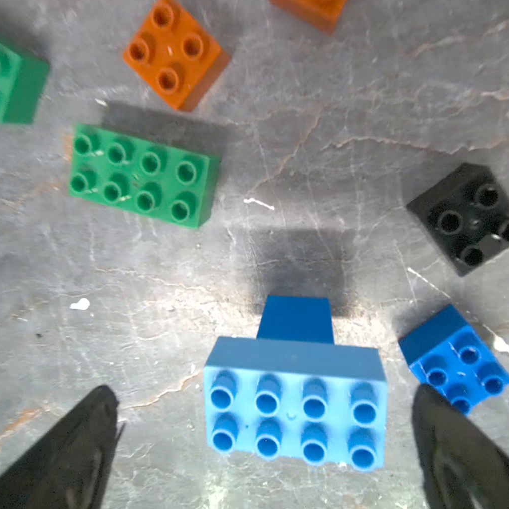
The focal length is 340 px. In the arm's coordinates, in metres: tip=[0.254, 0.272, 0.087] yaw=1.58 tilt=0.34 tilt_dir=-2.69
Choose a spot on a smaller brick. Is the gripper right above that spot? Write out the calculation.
Smaller brick: at (294, 320)
Going straight down, the gripper lands at: (289, 295)
Error right in the picture ≈ 0.004 m
Error up in the picture ≈ -0.006 m
Picture right, in the arm's axes = (cos(yaw), sin(yaw)) = (cos(1.58), sin(1.58)) = (-0.009, 1.000)
Picture up, in the arm's axes = (-sin(yaw), cos(yaw)) = (-1.000, -0.009)
Move = error right · picture right + error up · picture up = 0.004 · (-0.009, 1.000) + (-0.006) · (-1.000, -0.009) = (0.006, 0.004) m
New position = tip + move = (0.254, 0.272) + (0.006, 0.004) = (0.260, 0.276) m
Length of the move = √(0.006² + 0.004²) = 0.007 m
Lined up (within 0.02 m)? 0.007 < 0.02, so yes
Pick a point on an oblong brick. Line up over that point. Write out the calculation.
Oblong brick: at (293, 408)
Going straight down, the gripper lands at: (289, 295)
Error right in the picture ≈ 0.006 m
Error up in the picture ≈ -0.021 m
Picture right, in the arm's axes = (cos(yaw), sin(yaw)) = (cos(1.58), sin(1.58)) = (-0.009, 1.000)
Picture up, in the arm's axes = (-sin(yaw), cos(yaw)) = (-1.000, -0.009)
Move = error right · picture right + error up · picture up = 0.006 · (-0.009, 1.000) + (-0.021) · (-1.000, -0.009) = (0.021, 0.006) m
New position = tip + move = (0.254, 0.272) + (0.021, 0.006) = (0.275, 0.278) m
Length of the move = √(0.021² + 0.006²) = 0.022 m
Lined up to begin with (within 0.02 m)? 0.022 ≥ 0.02, so no
